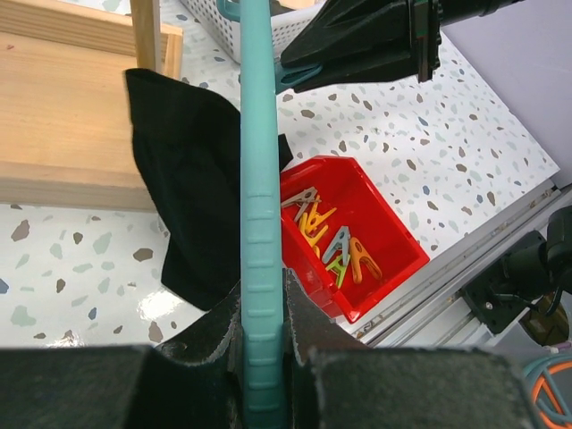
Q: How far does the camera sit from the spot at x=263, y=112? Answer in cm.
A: 9.6 cm
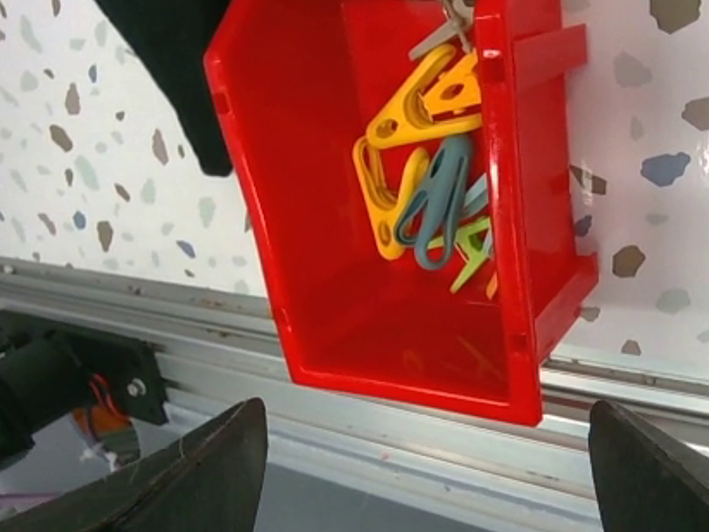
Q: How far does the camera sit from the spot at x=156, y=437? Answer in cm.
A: 54.9 cm
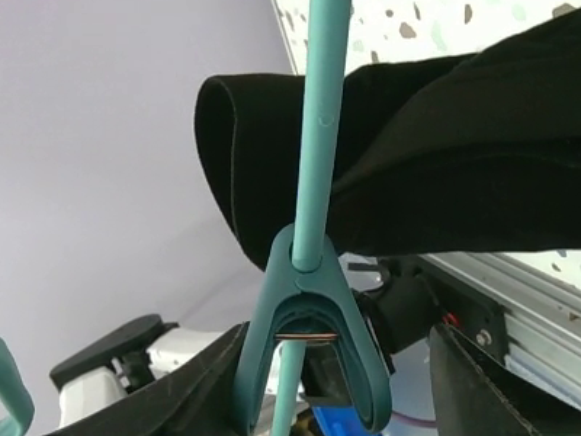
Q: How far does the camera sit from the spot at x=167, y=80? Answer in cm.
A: 67.5 cm
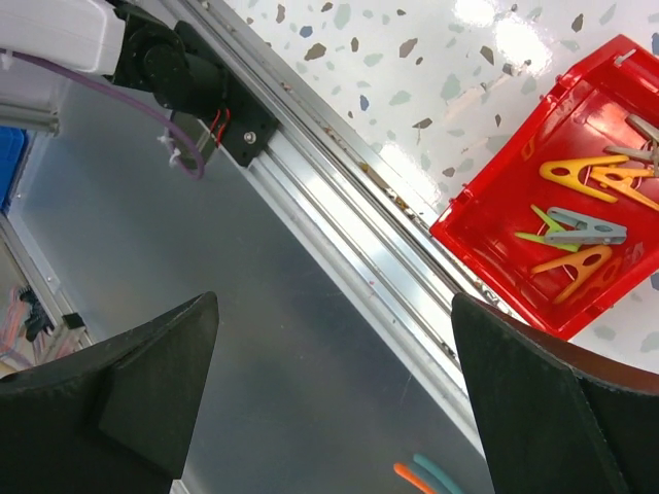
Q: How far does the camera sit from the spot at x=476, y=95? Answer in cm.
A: 34.7 cm
